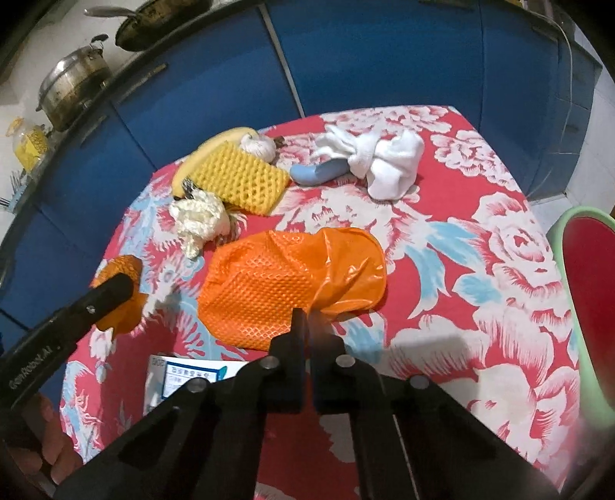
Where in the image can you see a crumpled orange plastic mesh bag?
(292, 281)

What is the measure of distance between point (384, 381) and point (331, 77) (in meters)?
0.494

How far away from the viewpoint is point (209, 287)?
0.137 m

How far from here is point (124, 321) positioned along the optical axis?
12.8 centimetres

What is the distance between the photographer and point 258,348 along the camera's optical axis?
135 millimetres

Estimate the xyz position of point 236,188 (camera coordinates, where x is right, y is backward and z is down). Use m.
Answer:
(-0.064, -0.205, -0.061)

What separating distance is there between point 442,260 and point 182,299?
0.205 metres

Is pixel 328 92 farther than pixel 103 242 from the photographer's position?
No

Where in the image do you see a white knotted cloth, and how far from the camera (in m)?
(384, 162), 0.159 m

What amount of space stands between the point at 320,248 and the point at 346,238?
16 mm

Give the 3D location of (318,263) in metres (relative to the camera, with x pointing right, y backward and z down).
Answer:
(0.007, -0.132, 0.005)

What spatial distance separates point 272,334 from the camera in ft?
0.426

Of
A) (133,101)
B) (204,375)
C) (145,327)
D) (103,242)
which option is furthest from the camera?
(103,242)

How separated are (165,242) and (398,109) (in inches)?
13.90

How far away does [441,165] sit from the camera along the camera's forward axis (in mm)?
188

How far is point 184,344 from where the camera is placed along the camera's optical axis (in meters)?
0.157

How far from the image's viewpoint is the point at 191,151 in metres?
0.470

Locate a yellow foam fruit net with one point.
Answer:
(240, 179)

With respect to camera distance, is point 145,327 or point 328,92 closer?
point 145,327

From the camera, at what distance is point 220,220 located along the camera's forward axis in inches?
7.07
